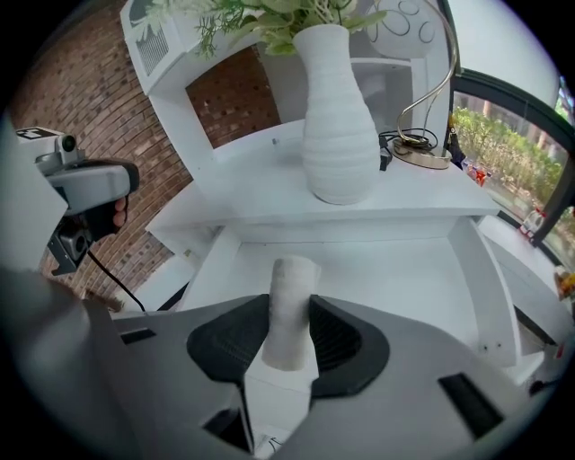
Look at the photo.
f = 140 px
Compared with point <341, 110>, is point <266, 199> farther from the camera?
Yes
I need to know: is the open drawer at <404, 269> over 90 millimetres from the camera?
Yes
Point to a small white cylinder.
<290, 296>
